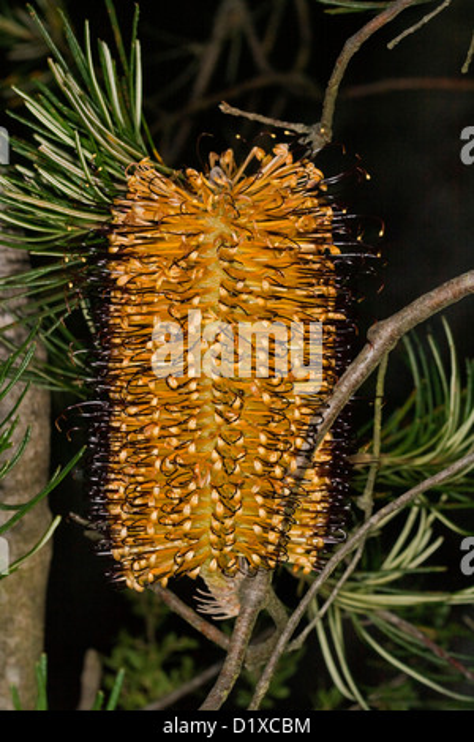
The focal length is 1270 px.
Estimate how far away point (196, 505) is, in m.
0.35
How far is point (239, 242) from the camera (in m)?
0.35
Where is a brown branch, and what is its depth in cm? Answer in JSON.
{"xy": [240, 637], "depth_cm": 35.8}
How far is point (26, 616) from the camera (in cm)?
45.2
